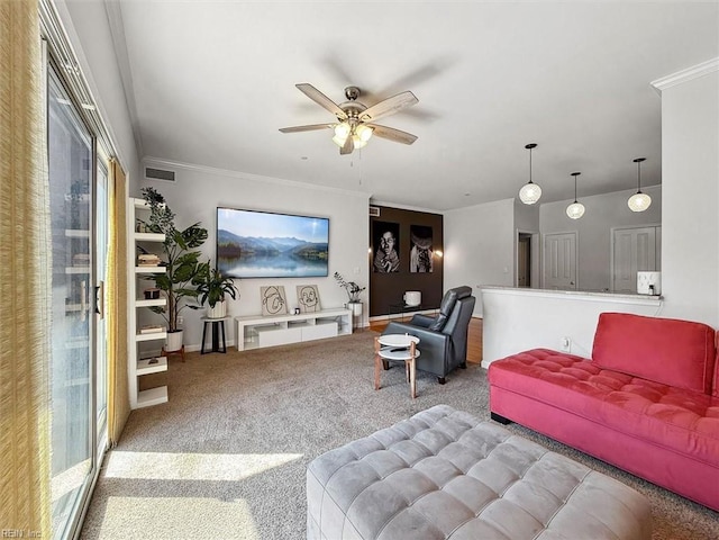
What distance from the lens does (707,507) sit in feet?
5.17

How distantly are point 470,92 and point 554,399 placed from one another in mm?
2477

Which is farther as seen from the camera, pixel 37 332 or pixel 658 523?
pixel 658 523

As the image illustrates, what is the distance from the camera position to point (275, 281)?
17.0 ft

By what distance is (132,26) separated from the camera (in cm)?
191

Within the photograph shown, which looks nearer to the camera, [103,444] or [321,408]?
[103,444]

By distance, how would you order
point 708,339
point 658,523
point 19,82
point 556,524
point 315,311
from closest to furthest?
point 19,82 → point 556,524 → point 658,523 → point 708,339 → point 315,311

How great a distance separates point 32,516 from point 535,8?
287cm

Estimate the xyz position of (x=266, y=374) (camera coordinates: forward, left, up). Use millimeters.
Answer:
(3549, 1075, -1206)

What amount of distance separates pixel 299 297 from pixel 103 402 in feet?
10.7

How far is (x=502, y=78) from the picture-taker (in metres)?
2.41

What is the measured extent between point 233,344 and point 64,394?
3.44 metres

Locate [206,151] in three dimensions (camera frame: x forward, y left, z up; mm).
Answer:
(3949, 1980, 1530)

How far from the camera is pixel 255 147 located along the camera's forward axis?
12.6ft

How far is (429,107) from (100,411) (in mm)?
3658

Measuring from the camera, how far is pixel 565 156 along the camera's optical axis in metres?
4.12

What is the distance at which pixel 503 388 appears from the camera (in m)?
2.38

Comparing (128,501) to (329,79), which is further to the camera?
(329,79)

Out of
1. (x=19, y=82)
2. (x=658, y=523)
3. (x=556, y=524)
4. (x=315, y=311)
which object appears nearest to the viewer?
(x=19, y=82)

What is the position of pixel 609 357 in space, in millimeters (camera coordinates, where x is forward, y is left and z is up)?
(2318, -1894, -660)

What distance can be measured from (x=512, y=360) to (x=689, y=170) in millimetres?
1953

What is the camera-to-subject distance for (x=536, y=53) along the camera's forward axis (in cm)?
213

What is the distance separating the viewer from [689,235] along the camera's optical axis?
231 centimetres
